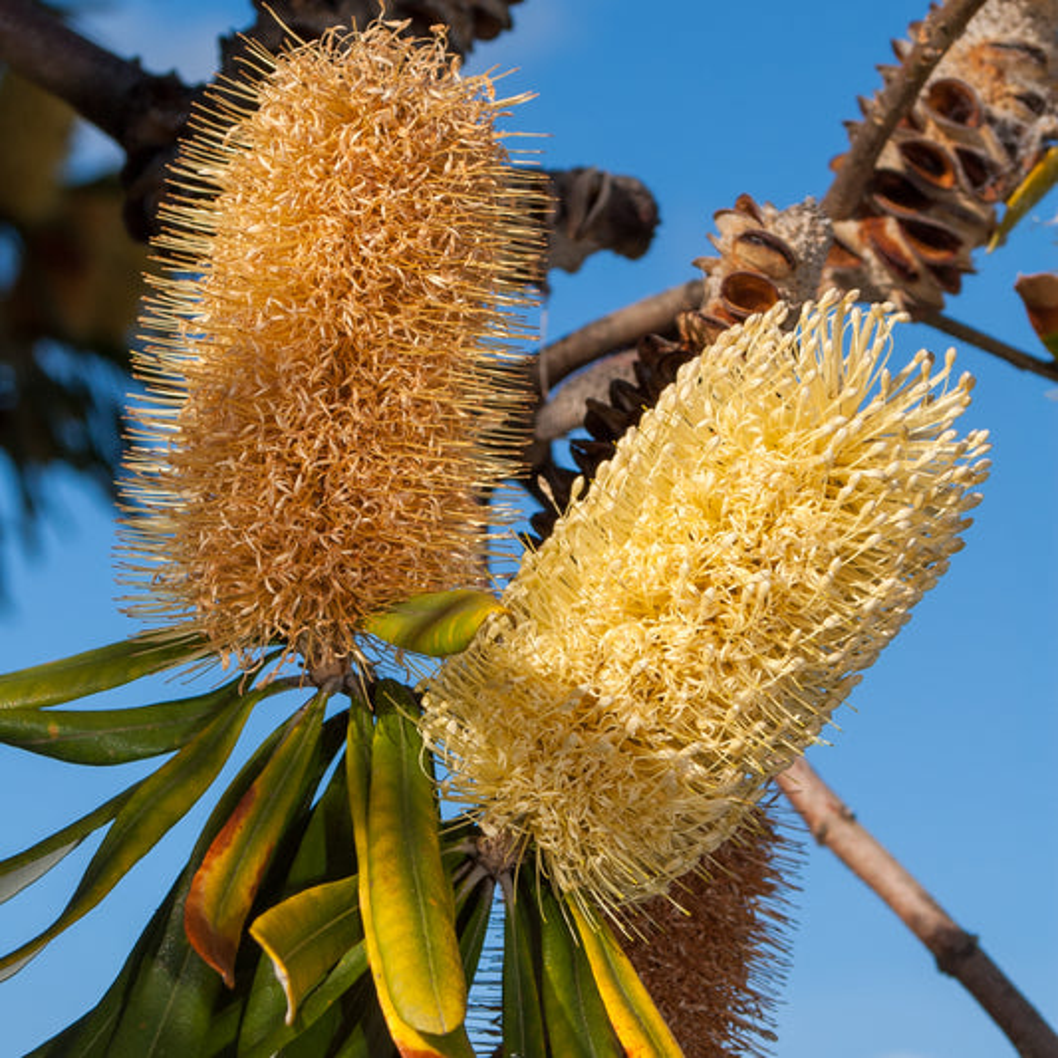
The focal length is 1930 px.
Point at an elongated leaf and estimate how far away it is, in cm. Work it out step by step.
Pixel: (409, 876)
Endpoints: (386, 681), (429, 1031)
Apparent size = √((429 − 386)² + (1031 − 681)²) = 353 px
True size ≈ 6.0 cm
Depth = focal length × true size / apparent size = 1930 × 6.0 / 353 = 32.8 cm
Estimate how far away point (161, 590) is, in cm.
38.4
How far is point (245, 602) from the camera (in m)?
0.367
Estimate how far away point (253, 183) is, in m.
0.376
